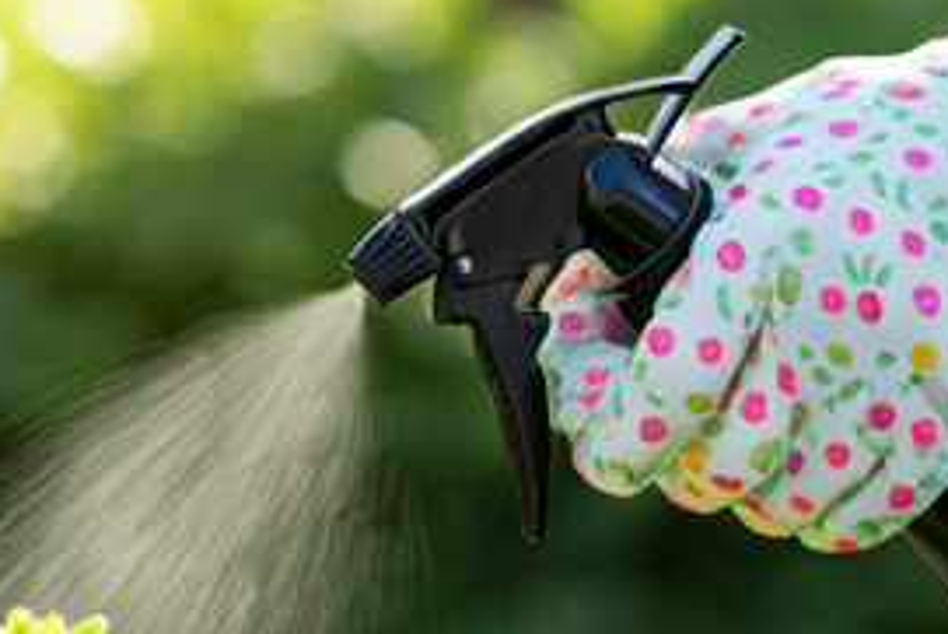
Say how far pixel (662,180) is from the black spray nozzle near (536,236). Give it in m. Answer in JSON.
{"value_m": 0.032}
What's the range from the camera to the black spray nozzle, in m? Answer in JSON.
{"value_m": 0.921}
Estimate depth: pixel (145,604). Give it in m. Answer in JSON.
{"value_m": 1.208}
